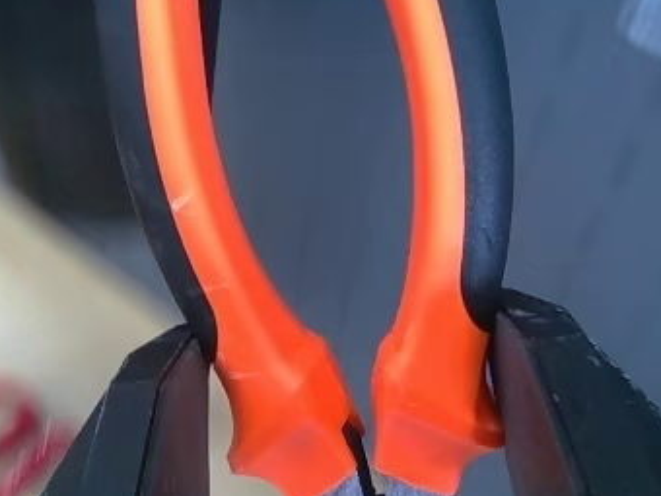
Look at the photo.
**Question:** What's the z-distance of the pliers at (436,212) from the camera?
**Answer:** About 4.3 in

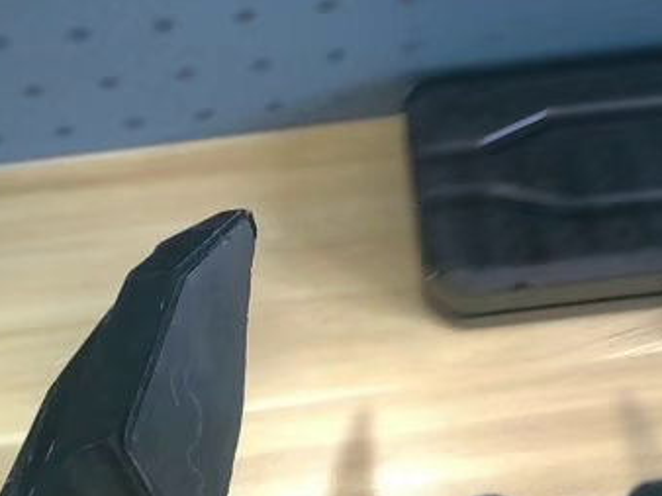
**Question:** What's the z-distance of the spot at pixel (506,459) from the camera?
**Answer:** About 9.2 in

